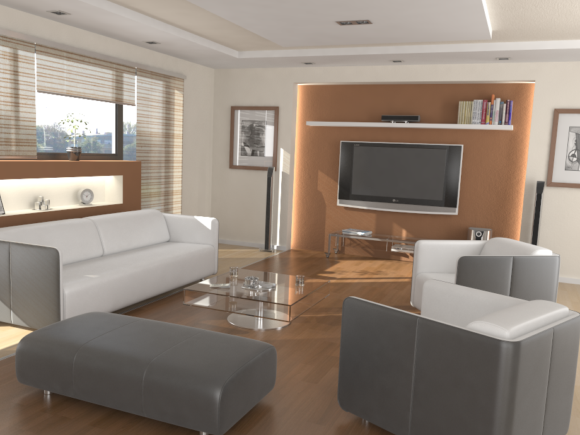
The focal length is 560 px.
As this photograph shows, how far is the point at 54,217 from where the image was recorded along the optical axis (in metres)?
5.32

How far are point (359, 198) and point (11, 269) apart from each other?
15.3 feet

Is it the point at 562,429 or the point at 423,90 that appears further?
the point at 423,90

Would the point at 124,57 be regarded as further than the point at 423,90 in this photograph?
No

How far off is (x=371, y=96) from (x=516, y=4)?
124 inches

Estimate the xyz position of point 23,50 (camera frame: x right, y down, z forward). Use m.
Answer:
(-2.36, -1.47, 4.94)

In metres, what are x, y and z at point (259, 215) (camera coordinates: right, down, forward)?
(-0.44, -0.02, 7.98)

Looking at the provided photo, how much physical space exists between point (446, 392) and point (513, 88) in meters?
5.32

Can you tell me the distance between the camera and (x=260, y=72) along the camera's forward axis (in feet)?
25.5

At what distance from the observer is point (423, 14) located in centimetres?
450

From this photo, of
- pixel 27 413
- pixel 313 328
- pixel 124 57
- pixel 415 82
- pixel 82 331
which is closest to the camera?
pixel 27 413

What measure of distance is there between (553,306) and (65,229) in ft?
12.4

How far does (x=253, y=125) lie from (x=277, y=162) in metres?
0.64

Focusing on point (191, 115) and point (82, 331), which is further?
point (191, 115)

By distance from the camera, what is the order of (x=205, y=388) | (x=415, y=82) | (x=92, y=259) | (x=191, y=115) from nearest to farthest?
1. (x=205, y=388)
2. (x=92, y=259)
3. (x=415, y=82)
4. (x=191, y=115)

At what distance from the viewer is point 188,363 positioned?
2.70 metres

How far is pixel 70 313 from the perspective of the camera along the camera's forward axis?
3.97 metres

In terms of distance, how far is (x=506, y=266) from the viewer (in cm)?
430

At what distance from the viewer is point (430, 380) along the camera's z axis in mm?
2517

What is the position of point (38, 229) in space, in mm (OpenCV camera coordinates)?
(-2028, 99, 4475)

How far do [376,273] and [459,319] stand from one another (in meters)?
3.39

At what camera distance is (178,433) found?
2.70 meters

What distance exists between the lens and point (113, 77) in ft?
19.9
